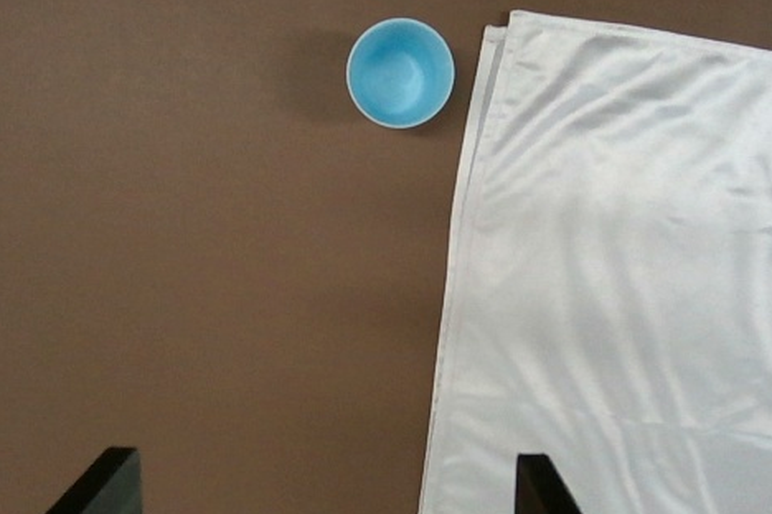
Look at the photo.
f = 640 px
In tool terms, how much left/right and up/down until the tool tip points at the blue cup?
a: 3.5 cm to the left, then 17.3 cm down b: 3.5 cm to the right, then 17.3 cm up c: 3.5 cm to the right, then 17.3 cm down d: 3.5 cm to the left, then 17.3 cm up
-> b: 3.5 cm to the right, then 17.3 cm up
